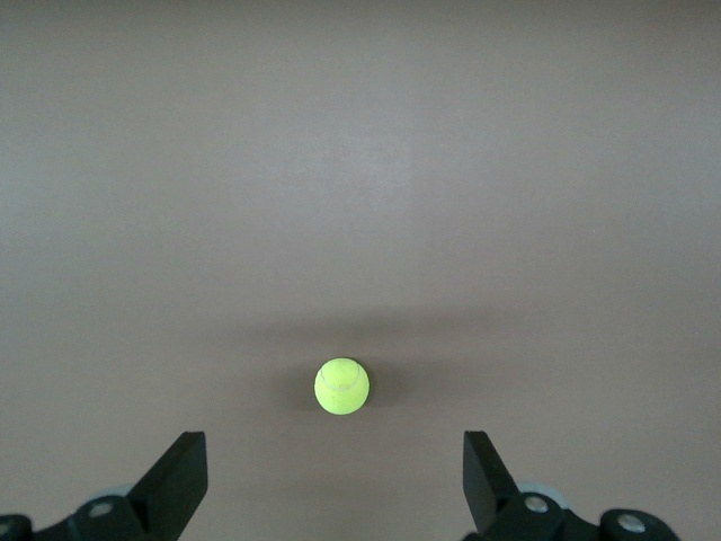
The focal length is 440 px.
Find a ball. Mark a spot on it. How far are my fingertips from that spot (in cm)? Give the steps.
Where the fingertips would meet: pixel (336, 440), depth ≈ 16.4 cm
Ball: pixel (341, 388), depth ≈ 49.5 cm
Forward = object depth − fingertip depth = 49.5 − 16.4 = 33.1 cm
Right of the fingertips ≈ -1.5 cm
Down from the fingertips ≈ 6.6 cm
Straight-line distance = √(forward² + right² + down²) = √(33.1² + (-1.5)² + 6.6²) = 33.8 cm
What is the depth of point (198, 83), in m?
0.517
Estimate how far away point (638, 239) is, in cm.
53.2
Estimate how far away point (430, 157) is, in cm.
52.4
